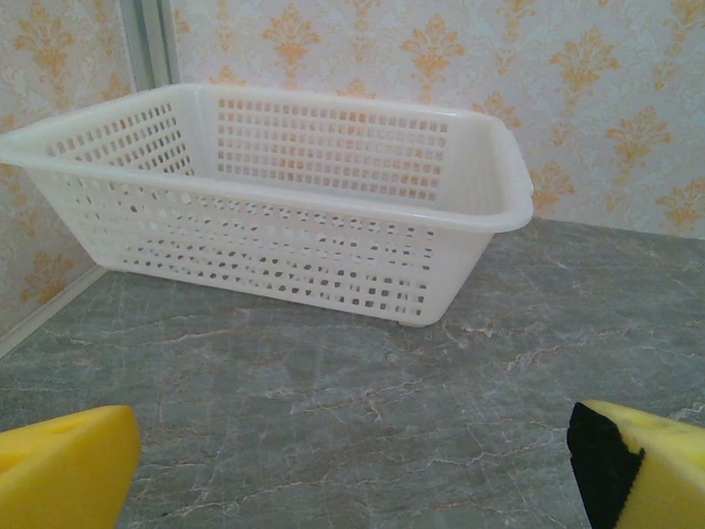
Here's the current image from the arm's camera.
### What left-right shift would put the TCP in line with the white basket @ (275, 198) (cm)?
4.2 left

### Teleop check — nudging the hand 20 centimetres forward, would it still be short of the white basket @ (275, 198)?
no

